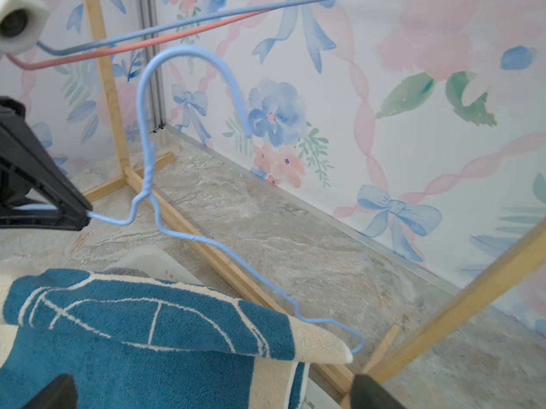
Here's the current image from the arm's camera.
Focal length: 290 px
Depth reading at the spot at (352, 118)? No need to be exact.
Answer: I'd say 588mm.
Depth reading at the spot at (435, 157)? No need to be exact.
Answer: I'd say 549mm.
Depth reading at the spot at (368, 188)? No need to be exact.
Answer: I'd say 635mm.
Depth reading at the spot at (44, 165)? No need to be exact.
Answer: I'd say 157mm.
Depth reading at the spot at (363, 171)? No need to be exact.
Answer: I'd say 624mm.
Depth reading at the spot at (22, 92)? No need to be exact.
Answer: I'd say 542mm.
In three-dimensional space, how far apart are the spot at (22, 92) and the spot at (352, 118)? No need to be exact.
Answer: I'd say 679mm.
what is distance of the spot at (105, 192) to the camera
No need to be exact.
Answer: It's 598mm away.
